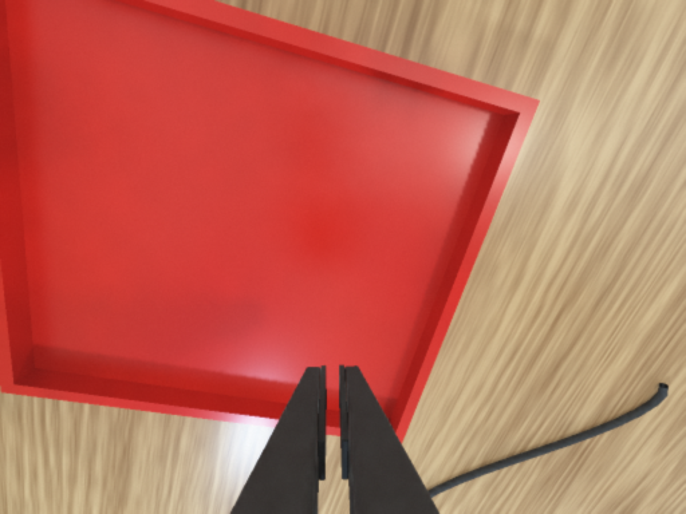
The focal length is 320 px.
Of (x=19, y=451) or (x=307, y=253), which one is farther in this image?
(x=19, y=451)

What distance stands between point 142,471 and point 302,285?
0.19m

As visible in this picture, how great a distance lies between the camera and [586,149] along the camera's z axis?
174 mm

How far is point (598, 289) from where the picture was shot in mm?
205

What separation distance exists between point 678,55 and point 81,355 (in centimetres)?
36.5

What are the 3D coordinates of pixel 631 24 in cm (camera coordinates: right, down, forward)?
(14.0, -11.2, 15.5)

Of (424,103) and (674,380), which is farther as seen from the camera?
(674,380)

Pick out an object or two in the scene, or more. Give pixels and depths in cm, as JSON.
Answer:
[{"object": "tray", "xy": [232, 208], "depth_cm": 17.0}]

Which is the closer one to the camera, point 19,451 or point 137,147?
point 137,147

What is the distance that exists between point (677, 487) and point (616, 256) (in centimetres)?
24.8

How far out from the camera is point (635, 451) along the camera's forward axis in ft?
0.85

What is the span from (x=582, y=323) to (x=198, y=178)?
0.25 metres

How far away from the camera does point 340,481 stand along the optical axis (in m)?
0.25

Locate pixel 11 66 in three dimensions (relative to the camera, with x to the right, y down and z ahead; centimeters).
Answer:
(-14.7, -8.5, 14.2)

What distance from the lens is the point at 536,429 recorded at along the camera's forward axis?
24.3cm

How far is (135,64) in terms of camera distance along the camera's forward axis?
0.14 meters

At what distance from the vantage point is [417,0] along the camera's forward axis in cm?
14.6

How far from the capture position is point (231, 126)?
15.6cm
